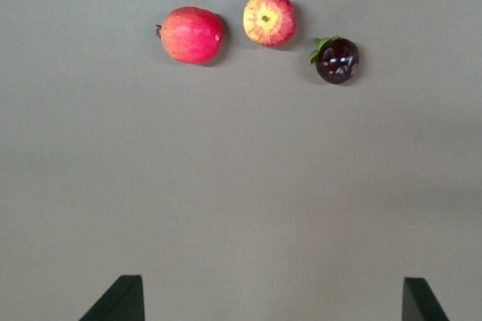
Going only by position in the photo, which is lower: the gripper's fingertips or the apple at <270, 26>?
The gripper's fingertips
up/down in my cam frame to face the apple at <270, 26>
up
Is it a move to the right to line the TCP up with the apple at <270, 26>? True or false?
False
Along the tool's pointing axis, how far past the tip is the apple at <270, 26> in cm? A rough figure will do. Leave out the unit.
41
